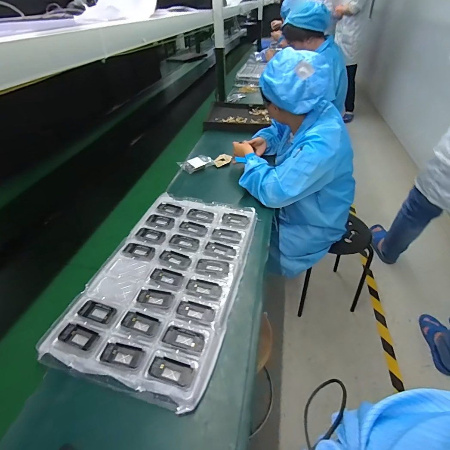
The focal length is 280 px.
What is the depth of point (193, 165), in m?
1.006
